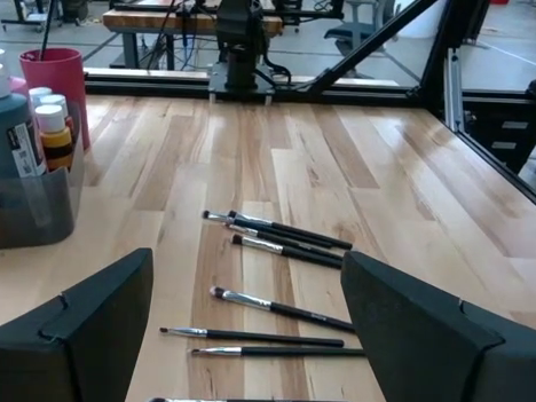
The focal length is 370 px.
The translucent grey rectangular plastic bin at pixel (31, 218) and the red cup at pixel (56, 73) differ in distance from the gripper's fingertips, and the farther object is the red cup.
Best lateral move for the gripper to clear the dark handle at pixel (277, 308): left.
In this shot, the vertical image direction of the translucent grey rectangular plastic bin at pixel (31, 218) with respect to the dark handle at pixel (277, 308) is up.
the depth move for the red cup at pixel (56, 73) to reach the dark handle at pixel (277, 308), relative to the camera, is closer
